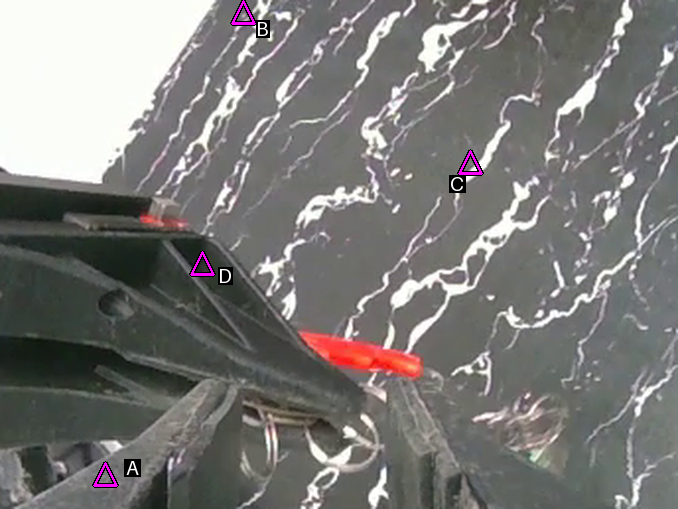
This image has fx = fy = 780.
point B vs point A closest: point A
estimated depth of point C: 50.6 centimeters
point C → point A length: 43.5 centimeters
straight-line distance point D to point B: 49.2 centimeters
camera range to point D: 25.8 centimeters
